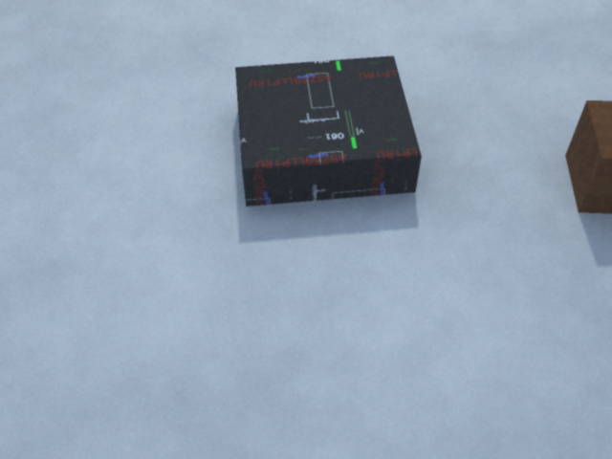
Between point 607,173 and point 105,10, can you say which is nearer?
point 607,173

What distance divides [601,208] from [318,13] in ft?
0.70

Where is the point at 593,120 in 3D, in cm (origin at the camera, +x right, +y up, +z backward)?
(13.5, 5.2, -34.6)

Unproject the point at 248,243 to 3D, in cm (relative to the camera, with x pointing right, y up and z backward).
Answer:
(-2.8, -0.7, -35.0)

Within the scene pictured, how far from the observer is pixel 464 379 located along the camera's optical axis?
306 mm

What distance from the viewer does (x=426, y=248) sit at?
348 millimetres

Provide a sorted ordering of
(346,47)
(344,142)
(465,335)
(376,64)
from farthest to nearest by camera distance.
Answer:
(346,47), (376,64), (344,142), (465,335)

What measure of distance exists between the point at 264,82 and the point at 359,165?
7.3cm

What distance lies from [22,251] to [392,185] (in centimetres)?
18.1

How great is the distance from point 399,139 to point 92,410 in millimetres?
185

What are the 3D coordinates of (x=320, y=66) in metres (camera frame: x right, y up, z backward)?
(0.008, 0.086, -0.388)

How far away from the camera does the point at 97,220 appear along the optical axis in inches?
14.16

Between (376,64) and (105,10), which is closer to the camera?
(376,64)

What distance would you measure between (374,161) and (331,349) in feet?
0.30

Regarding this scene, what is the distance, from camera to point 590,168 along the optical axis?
0.34 meters

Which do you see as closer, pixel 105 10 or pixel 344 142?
pixel 344 142

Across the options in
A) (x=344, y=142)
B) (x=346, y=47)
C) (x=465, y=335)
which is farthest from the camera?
(x=346, y=47)

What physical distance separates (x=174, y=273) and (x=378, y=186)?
10.7cm

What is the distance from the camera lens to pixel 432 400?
0.30 metres

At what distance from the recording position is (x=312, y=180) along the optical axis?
353mm

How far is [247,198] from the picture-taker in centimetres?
35.9

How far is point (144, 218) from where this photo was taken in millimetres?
360

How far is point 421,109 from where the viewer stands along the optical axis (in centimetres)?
40.7
